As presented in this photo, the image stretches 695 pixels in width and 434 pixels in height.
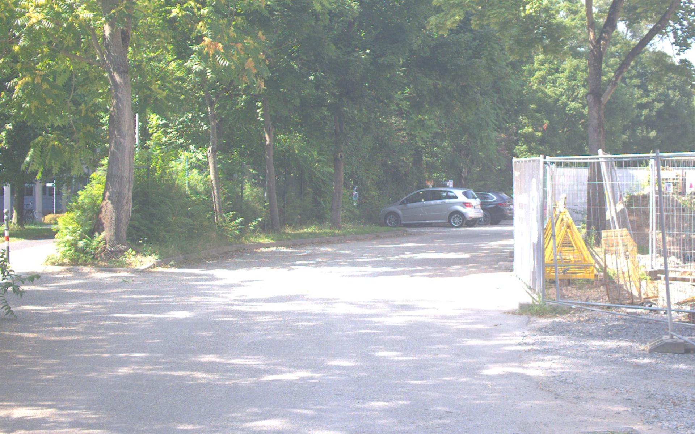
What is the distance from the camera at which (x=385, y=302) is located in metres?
17.3

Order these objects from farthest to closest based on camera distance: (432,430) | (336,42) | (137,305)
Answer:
1. (336,42)
2. (137,305)
3. (432,430)

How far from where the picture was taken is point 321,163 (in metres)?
43.4

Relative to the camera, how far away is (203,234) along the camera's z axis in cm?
2761

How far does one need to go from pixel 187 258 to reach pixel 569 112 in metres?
49.6

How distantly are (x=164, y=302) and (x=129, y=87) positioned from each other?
6719 millimetres

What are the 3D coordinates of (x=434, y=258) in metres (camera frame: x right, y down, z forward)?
(1.89, 0.95, 26.06)

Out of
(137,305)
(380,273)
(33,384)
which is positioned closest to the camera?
(33,384)

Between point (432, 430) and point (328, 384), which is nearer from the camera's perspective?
point (432, 430)

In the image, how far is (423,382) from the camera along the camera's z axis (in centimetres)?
1050

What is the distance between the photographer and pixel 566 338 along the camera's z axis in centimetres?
1347

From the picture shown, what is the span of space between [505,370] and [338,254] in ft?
53.0

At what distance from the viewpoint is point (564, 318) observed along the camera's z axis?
15.3 meters

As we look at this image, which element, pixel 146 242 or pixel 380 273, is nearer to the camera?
pixel 380 273

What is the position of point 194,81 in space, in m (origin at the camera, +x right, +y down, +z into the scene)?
(-3.13, -2.70, 25.75)

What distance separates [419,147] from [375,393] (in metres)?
40.5

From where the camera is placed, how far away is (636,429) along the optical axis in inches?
339

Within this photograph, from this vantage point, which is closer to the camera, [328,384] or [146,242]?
[328,384]

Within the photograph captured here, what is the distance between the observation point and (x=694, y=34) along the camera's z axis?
27.0 metres

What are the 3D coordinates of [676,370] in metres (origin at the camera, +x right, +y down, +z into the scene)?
(3.06, 1.45, 11.45)

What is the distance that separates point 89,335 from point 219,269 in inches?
376

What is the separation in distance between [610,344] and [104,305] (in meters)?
7.13

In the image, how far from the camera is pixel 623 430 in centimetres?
860
